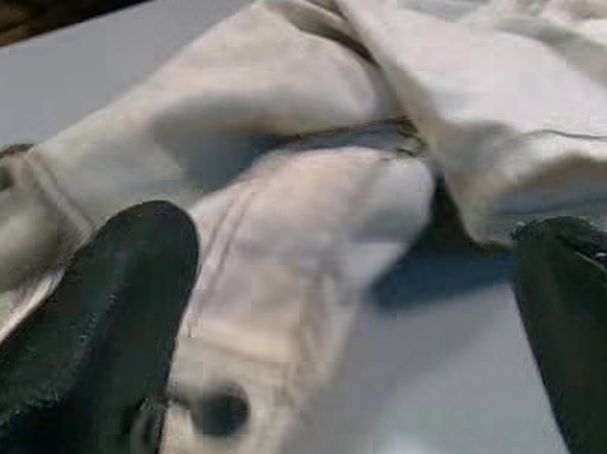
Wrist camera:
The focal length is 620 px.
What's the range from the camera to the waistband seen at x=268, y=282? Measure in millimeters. It's about 192 millimeters away.
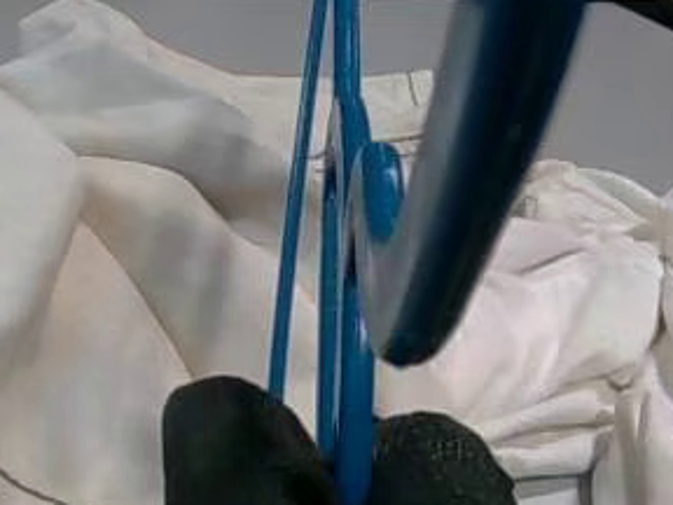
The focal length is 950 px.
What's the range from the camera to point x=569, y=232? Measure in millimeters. It's about 377 millimeters away.
